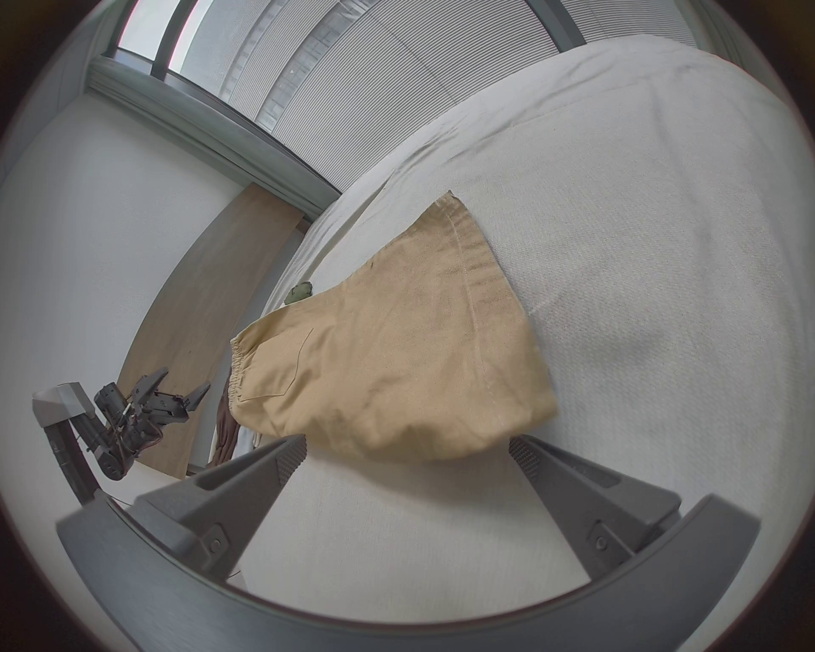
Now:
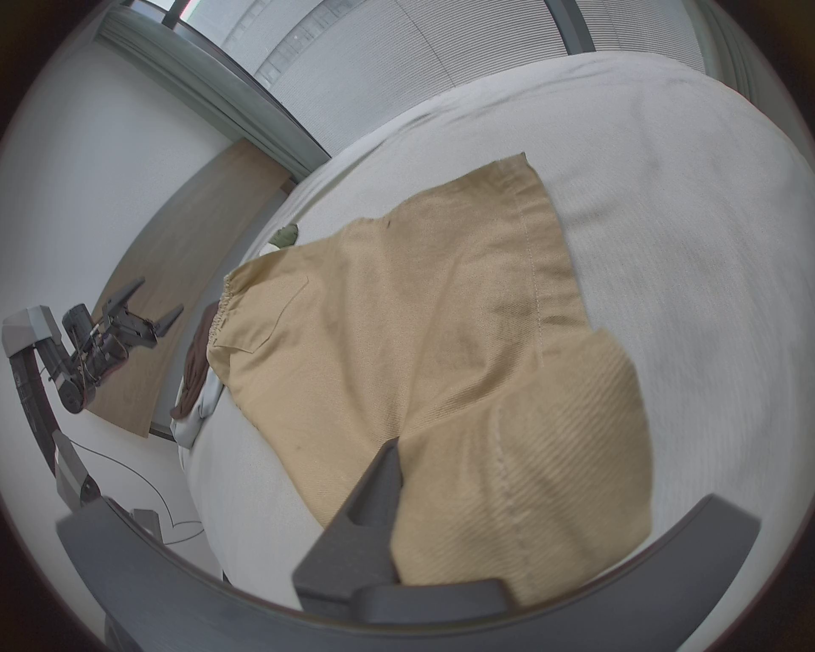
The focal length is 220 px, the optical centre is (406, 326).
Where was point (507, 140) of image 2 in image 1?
[517, 190]
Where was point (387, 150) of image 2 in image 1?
[390, 194]
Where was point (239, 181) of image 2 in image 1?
[254, 227]
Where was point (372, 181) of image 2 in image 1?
[376, 238]
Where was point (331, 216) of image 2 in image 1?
[340, 279]
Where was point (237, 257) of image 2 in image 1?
[261, 302]
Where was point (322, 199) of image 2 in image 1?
[332, 250]
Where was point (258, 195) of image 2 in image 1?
[274, 239]
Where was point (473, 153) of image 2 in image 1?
[478, 210]
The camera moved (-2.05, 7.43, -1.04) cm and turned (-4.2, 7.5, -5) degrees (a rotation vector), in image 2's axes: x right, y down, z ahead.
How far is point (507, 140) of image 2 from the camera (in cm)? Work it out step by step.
Match in image 1: (517, 190)
Lens distortion: too large to triangulate
Depth ≈ 18.1 cm
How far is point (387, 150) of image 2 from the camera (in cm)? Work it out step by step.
Match in image 1: (390, 194)
Lens distortion: too large to triangulate
Depth ≈ 39.6 cm
